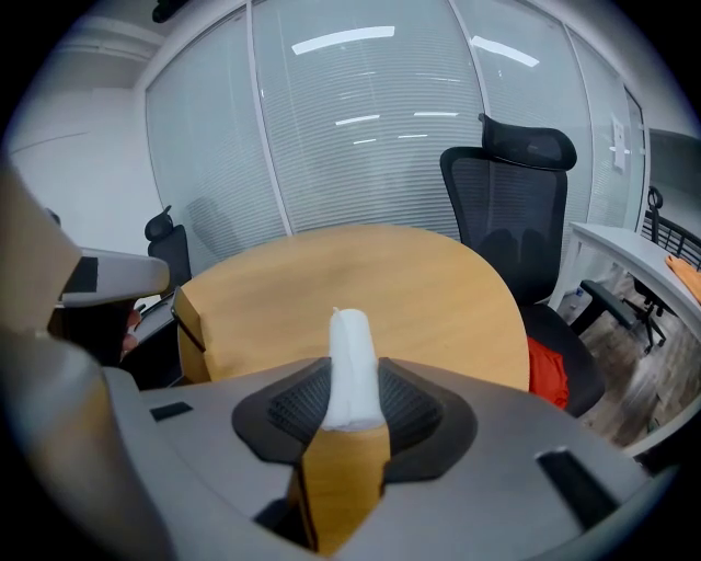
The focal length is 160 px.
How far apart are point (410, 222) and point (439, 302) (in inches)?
24.84

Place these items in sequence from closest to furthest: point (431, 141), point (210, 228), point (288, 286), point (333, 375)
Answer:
point (333, 375)
point (288, 286)
point (431, 141)
point (210, 228)

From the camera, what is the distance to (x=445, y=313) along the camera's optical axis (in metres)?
0.188

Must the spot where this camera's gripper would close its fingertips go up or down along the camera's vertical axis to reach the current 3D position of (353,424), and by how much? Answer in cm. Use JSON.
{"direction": "down", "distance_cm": 4.2}

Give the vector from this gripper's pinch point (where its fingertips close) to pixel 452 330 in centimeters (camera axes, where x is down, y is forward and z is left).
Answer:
(0.3, 5.8, -11.4)

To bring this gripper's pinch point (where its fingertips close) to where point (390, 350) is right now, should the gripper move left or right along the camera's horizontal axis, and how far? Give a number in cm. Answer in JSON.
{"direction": "right", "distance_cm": 4.2}

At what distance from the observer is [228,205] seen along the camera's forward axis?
74.7 cm

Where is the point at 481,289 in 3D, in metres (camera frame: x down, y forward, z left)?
(0.014, 0.210, -0.184)

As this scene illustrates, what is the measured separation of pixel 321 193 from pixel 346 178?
0.135 metres

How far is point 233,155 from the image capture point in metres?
0.608

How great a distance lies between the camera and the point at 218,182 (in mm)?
680

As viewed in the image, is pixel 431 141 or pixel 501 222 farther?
pixel 431 141

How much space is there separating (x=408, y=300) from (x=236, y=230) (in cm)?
103.5

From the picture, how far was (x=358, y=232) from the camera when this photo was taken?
1.897 ft

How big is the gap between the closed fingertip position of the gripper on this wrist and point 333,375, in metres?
0.017

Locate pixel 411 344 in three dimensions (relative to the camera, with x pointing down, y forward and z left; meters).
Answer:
(0.067, 0.162, -0.057)

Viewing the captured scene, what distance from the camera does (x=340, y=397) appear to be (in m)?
0.098

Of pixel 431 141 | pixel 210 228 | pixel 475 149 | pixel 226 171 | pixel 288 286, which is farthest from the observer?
pixel 210 228

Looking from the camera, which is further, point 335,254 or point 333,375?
point 335,254

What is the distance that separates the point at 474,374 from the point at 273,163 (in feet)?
3.146

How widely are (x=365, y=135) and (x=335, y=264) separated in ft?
2.009

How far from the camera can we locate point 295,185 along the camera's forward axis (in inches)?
27.08

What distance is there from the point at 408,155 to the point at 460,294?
675 millimetres

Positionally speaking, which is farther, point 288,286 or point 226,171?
point 226,171

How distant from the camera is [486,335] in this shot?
0.147 metres

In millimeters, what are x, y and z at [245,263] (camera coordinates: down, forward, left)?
(-59, 508, 382)

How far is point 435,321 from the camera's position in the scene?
18.1cm
